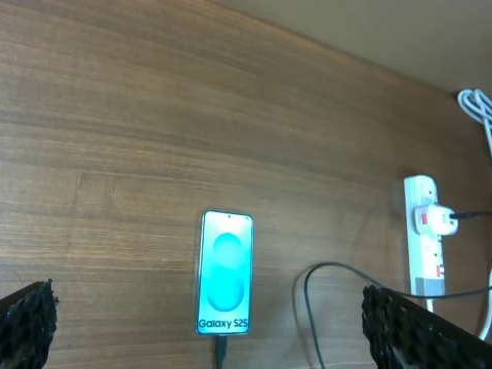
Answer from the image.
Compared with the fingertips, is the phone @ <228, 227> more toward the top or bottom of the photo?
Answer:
top
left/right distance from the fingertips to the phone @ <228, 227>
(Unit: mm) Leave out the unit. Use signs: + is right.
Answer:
15
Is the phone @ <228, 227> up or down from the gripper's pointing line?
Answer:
down
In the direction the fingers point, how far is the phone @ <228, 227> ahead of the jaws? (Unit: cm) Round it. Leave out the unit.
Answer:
28
